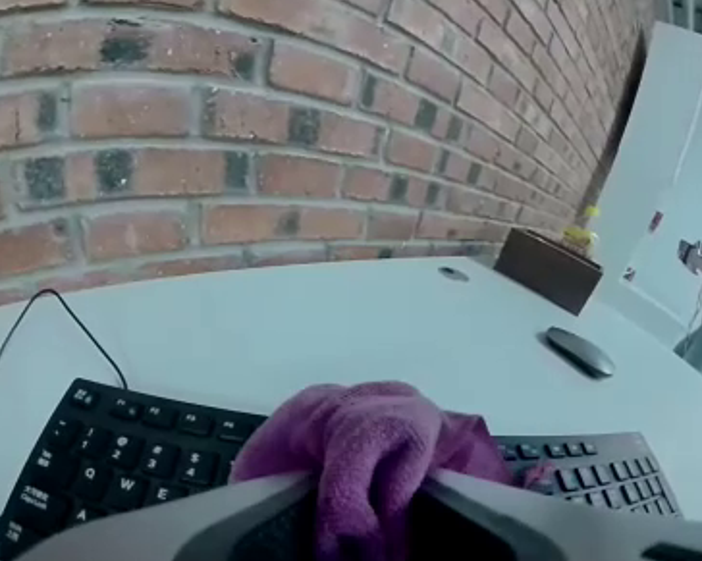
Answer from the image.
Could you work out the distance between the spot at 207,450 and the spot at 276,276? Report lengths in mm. ~246 mm.
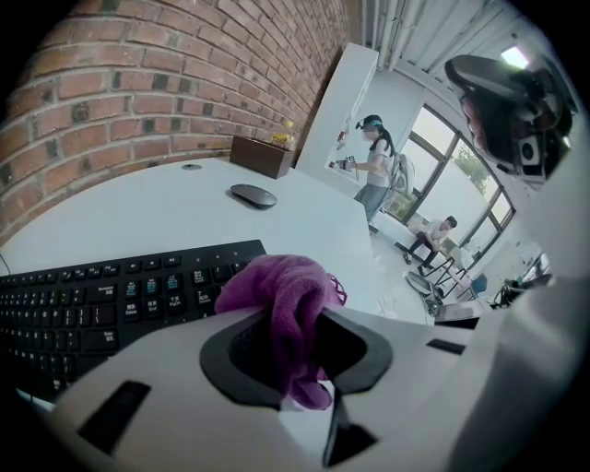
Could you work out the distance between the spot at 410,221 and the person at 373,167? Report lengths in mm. ~2041 mm.
